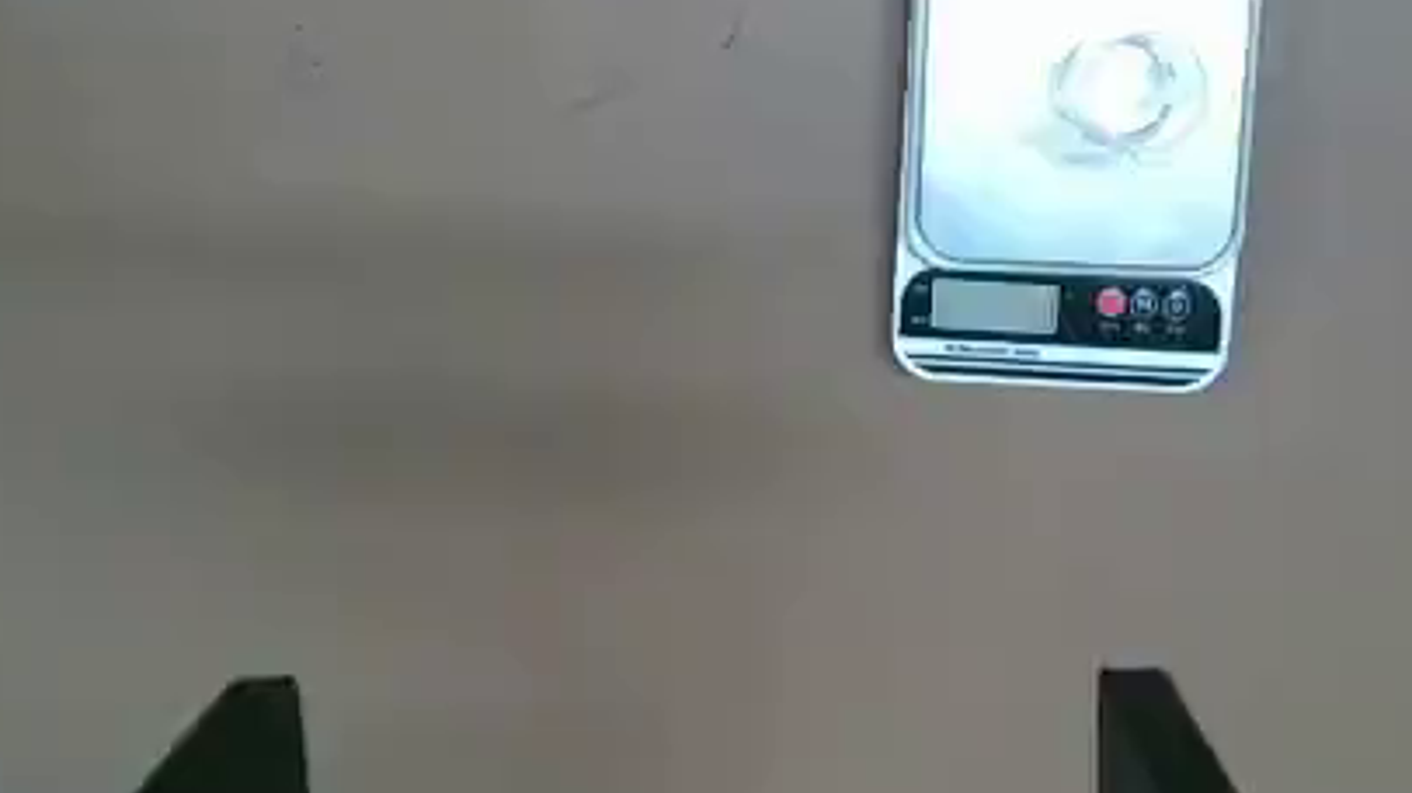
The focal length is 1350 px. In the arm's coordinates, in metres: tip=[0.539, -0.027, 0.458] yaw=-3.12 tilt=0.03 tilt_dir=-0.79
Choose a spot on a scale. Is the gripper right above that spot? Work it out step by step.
Scale: pixel (1079, 43)
Where the gripper would land: (793, 235)
Gap right in the picture ≈ 0.122 m
Gap up in the picture ≈ 0.083 m
Picture right, in the arm's axes = (cos(yaw), sin(yaw)) = (cos(-3.12), sin(-3.12)) = (-1.000, -0.022)
Picture up, in the arm's axes = (-sin(yaw), cos(yaw)) = (0.022, -1.000)
Move = gap right × picture right + gap up × picture up = 0.122 × (-1.000, -0.022) + 0.083 × (0.022, -1.000) = (-0.120, -0.086) m
Target = tip + move = (0.539, -0.027) + (-0.120, -0.086) = (0.419, -0.113) m
Length of the move = √((-0.120)² + (-0.086)²) = 0.148 m
Lined up (within 0.02 m)? 0.148 ≥ 0.02, so no
